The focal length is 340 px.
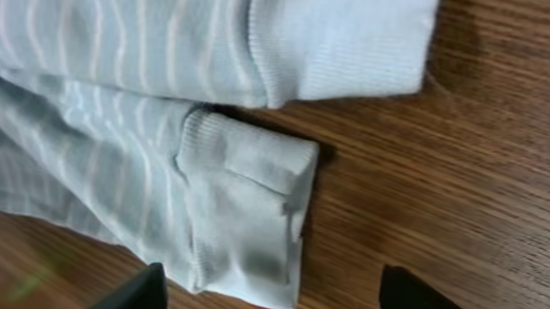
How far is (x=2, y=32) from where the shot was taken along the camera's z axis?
0.10 metres

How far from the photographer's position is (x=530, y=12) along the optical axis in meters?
0.06

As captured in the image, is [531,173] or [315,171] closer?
[531,173]

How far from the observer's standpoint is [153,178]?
4.63 inches

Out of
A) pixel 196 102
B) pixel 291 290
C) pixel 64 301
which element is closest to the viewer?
pixel 196 102

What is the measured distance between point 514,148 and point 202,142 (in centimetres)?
7.6

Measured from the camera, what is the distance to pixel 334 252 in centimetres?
11.0

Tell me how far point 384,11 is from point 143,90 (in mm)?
63

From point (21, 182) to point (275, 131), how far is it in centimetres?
14.0

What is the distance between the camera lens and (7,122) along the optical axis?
0.397 feet

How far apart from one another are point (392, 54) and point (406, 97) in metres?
0.02

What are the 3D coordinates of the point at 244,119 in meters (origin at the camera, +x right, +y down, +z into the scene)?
(-0.009, -0.010, 0.100)

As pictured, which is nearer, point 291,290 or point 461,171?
point 461,171

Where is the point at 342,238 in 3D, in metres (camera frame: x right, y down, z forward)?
(0.021, 0.026, 0.106)

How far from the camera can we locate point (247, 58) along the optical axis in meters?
0.07

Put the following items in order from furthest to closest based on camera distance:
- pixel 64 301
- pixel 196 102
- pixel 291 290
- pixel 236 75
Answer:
pixel 64 301 → pixel 291 290 → pixel 196 102 → pixel 236 75

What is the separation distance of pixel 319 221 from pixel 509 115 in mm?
58

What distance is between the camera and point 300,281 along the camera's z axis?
0.12 meters

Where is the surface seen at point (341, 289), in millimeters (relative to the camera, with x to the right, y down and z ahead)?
(23, 46, 117)

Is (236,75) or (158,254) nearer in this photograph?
(236,75)

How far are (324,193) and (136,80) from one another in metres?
0.06

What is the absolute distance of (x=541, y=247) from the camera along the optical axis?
8.2 centimetres

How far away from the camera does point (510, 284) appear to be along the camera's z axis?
0.295 ft
